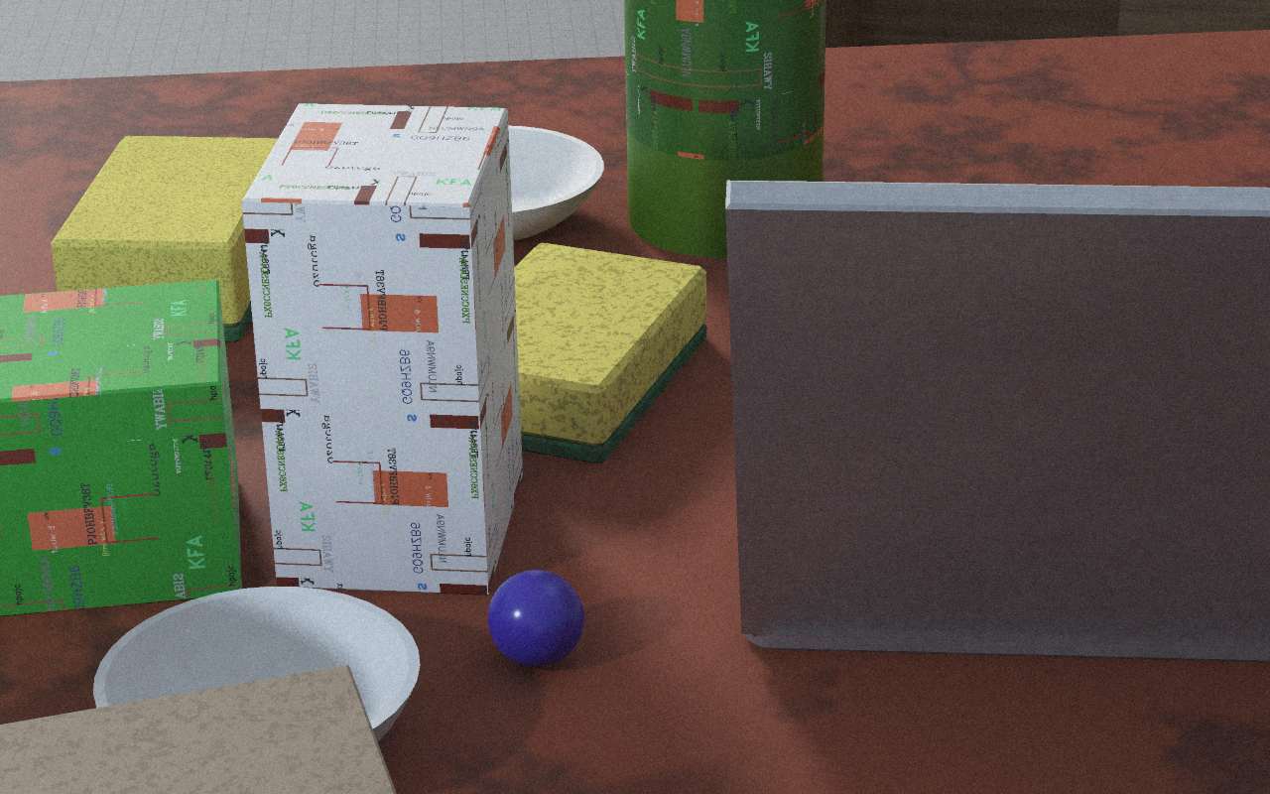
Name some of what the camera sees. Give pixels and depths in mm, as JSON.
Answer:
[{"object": "ball", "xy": [536, 618], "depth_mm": 753}]

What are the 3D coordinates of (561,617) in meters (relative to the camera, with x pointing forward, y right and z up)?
(0.755, -0.021, -0.062)

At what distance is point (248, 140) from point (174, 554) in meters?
0.273

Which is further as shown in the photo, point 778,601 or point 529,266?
point 529,266

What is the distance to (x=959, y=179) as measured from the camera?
1082 mm

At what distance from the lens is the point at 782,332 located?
637 mm

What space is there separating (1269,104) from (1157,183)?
104mm

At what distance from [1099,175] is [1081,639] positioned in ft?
1.191

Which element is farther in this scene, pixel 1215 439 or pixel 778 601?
pixel 778 601

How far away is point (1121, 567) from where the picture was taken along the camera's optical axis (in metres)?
0.725

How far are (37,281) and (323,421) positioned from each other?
0.883 ft

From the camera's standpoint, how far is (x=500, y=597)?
0.760m

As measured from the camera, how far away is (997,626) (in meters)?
0.758

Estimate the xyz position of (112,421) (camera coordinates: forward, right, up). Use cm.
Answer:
(77.4, -15.1, -0.7)

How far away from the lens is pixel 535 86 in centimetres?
118.2

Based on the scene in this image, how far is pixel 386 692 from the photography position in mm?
734

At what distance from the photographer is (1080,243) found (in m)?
0.600

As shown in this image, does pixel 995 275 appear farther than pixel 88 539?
No
